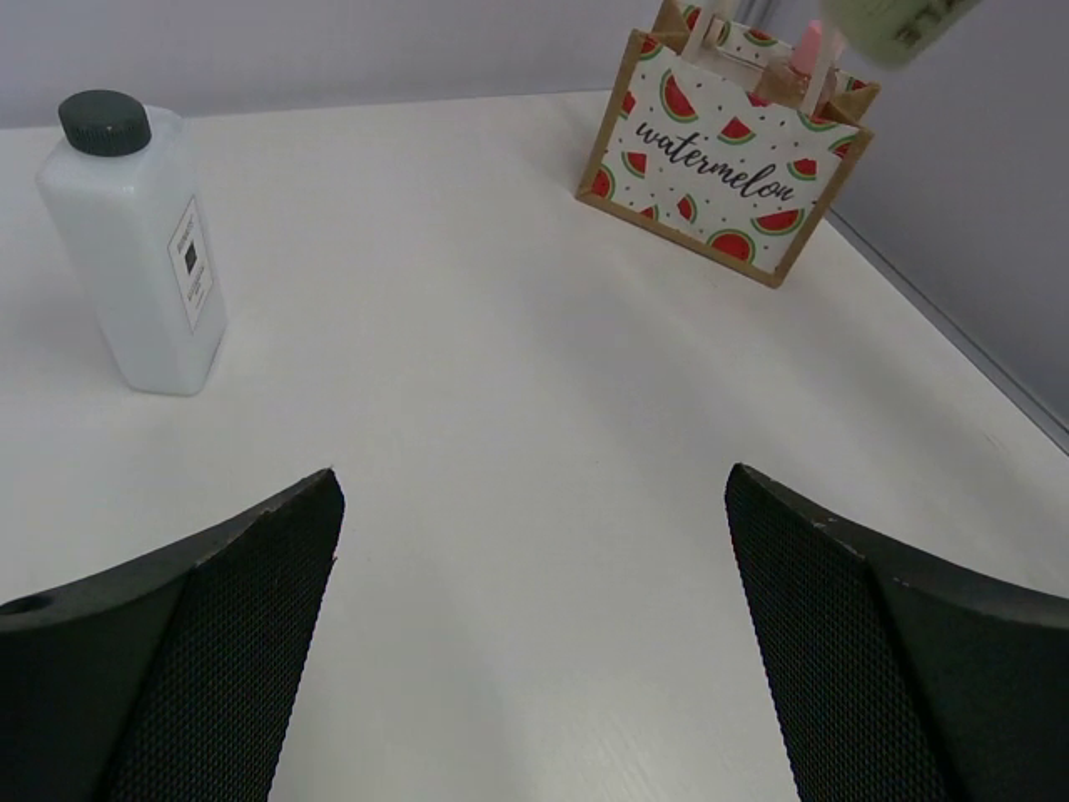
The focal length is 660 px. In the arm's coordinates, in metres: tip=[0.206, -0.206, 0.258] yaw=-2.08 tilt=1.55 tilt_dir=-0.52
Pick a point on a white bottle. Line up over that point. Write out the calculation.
White bottle: pixel (117, 184)
Spot straight below the gripper: (436, 722)
Error right in the image ≈ -0.171 m
Error up in the image ≈ 0.176 m
Image right, in the arm's axes = (cos(yaw), sin(yaw)) = (cos(-2.08), sin(-2.08)) = (-0.487, -0.873)
Image up, in the arm's axes = (-sin(yaw), cos(yaw)) = (0.873, -0.487)
Move = error right × image right + error up × image up = -0.171 × (-0.487, -0.873) + 0.176 × (0.873, -0.487) = (0.237, 0.064) m
New position = tip + move = (0.206, -0.206) + (0.237, 0.064) = (0.443, -0.142) m
Distance to move = √(0.237² + 0.064²) = 0.245 m
Lined up to begin with (within 0.02 m)? 0.245 ≥ 0.02, so no
